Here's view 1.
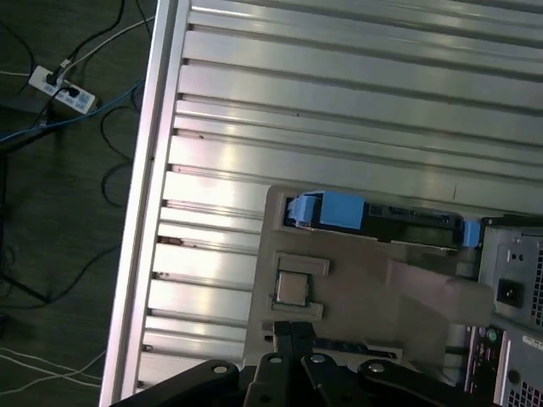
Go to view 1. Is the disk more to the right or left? right
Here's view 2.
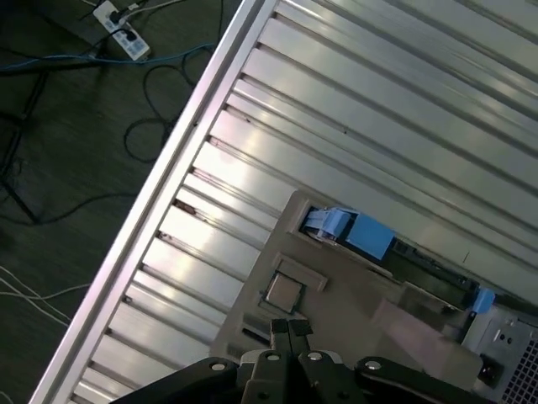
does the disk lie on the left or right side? right
